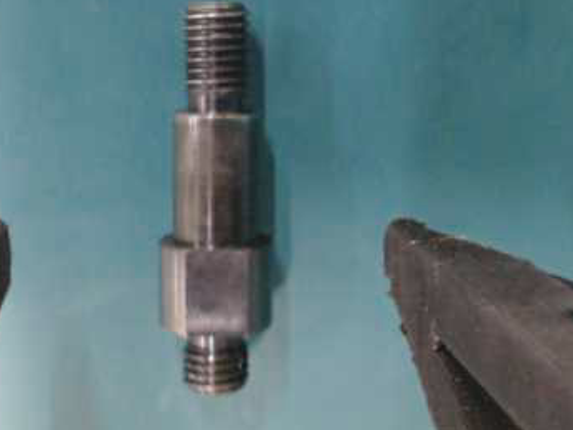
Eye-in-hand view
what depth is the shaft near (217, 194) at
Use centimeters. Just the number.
18.1
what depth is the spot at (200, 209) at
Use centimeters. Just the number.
18.2
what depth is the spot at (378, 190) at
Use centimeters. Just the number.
19.7
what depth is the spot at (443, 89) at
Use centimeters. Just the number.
19.4
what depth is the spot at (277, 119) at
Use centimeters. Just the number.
19.2
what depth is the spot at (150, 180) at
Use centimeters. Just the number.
19.2
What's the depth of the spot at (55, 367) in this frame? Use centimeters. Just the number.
19.9
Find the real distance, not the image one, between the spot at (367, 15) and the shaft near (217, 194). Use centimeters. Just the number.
4.1
